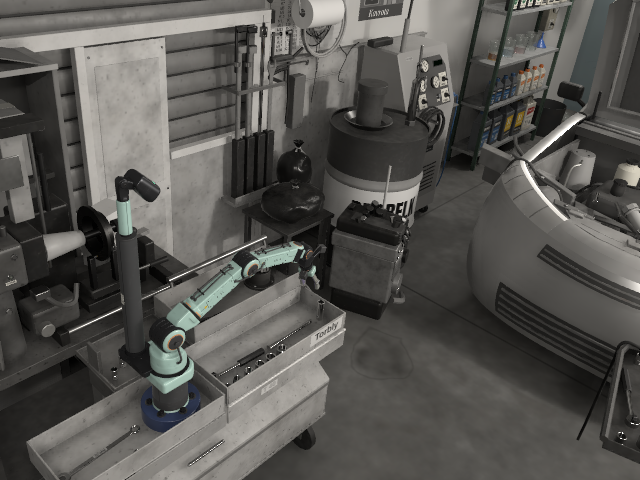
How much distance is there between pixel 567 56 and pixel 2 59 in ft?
19.678

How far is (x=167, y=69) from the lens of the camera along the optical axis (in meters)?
2.817

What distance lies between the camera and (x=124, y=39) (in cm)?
252.6

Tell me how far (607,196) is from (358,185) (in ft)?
4.260

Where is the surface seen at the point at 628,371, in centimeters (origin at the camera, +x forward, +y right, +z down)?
(190.6, 96.1, 41.0)

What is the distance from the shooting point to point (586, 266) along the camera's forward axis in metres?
2.730

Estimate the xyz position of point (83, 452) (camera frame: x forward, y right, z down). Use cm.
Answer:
(165.4, -63.9, 57.5)

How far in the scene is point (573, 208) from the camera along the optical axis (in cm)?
299.6

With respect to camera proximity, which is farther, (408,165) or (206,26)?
(408,165)

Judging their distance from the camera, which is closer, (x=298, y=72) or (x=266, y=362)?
(x=266, y=362)

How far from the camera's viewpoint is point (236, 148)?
10.382 ft

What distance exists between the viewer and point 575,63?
22.373 ft

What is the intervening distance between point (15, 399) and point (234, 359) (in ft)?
3.853

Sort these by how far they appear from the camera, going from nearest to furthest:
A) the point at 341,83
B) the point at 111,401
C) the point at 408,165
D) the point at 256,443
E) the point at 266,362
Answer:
the point at 111,401 < the point at 266,362 < the point at 256,443 < the point at 408,165 < the point at 341,83

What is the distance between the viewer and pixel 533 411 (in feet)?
9.466

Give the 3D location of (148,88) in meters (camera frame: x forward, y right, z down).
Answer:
(2.718, -0.762, -0.673)

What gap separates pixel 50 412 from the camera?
7.694 feet

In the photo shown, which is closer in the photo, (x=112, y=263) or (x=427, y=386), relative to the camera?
(x=112, y=263)

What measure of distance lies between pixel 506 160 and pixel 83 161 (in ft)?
7.333

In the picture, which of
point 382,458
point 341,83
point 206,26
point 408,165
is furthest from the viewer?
point 341,83

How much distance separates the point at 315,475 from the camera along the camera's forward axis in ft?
8.105

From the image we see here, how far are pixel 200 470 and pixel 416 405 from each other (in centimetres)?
121.4

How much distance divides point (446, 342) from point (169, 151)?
68.26 inches
